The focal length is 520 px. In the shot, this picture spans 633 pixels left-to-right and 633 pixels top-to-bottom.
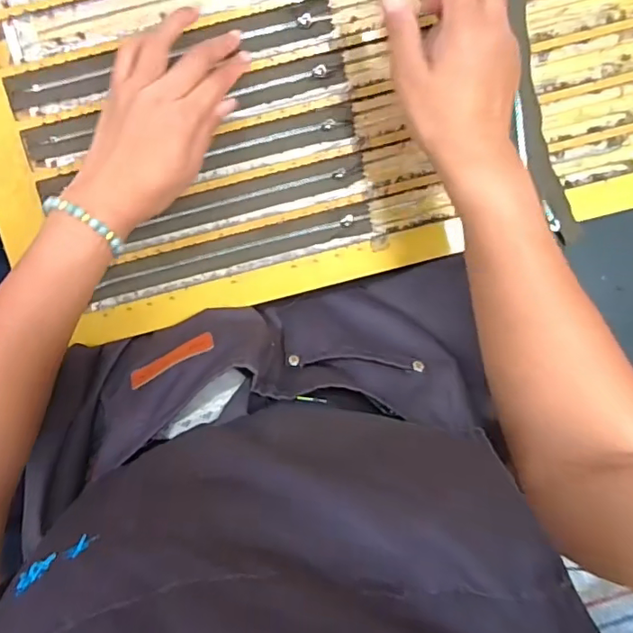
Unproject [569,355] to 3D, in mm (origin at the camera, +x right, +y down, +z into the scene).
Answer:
(148, 18, 361)

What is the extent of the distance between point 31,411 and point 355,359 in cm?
23.8

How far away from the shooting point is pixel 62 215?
315 mm

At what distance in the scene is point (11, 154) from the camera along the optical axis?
14.15 inches

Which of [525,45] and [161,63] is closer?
[161,63]

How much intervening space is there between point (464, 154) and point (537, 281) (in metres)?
0.09

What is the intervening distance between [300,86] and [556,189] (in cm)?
23.1

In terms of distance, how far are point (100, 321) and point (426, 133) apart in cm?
29.0

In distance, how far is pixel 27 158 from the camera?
36.5cm

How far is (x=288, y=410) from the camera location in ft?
1.23

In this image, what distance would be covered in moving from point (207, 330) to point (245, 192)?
11.6 cm

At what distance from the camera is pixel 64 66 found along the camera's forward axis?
0.35 meters

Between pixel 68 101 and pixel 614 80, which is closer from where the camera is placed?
pixel 68 101

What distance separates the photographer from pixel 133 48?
0.32 meters

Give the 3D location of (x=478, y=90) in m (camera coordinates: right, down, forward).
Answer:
(0.101, -0.147, 0.342)

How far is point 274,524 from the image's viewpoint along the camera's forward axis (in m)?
0.23

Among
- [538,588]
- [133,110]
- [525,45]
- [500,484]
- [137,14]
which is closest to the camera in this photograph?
[538,588]

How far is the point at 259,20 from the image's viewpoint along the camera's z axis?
373mm

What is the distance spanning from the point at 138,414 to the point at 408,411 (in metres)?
0.19

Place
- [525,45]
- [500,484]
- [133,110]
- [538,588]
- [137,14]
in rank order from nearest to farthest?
[538,588]
[500,484]
[133,110]
[137,14]
[525,45]

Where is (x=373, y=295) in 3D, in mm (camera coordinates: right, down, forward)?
(44, -22, 475)

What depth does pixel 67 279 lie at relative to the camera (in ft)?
1.04

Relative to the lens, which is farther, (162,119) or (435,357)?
(435,357)
